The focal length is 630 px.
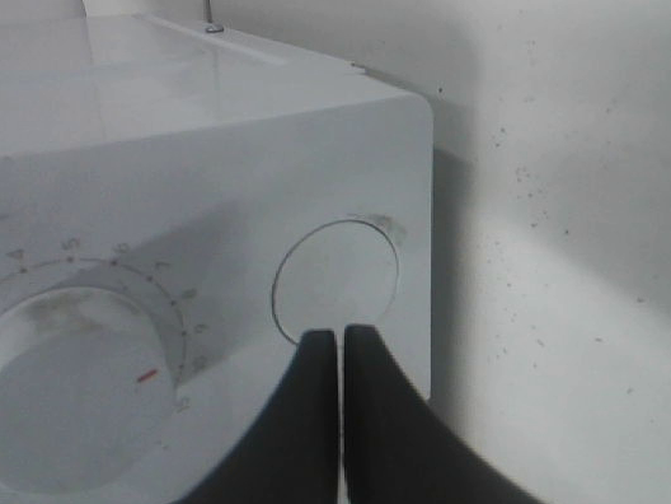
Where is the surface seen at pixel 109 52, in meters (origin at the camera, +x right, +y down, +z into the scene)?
(-0.082, -0.072, 0.226)

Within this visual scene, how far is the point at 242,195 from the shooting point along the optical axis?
13.8 centimetres

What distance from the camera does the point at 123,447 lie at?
13.1cm

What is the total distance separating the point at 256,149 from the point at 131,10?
44.4 cm

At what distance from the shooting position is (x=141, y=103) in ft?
0.498

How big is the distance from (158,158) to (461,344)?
11.1cm

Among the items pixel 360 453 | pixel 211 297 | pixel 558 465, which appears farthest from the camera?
pixel 558 465

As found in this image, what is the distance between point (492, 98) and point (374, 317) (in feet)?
0.208

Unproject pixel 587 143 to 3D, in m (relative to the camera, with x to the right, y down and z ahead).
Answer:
(0.054, -0.023, 0.136)

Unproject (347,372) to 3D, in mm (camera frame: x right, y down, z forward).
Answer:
(2, 19, 101)

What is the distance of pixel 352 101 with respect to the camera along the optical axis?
148 mm

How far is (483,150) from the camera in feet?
0.545

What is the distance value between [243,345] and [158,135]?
0.054m

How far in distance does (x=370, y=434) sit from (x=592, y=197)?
0.082 meters

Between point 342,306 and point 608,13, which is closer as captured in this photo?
point 608,13

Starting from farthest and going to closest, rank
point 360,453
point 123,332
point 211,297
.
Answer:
1. point 211,297
2. point 123,332
3. point 360,453

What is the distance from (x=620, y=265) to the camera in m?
0.135

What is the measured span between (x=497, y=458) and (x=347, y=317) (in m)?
0.068

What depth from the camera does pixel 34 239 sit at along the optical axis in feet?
0.398

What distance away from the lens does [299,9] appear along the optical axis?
243 mm

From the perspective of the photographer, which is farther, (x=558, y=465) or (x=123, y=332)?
(x=558, y=465)

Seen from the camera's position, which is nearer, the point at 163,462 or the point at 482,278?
the point at 163,462

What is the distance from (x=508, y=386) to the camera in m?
0.180
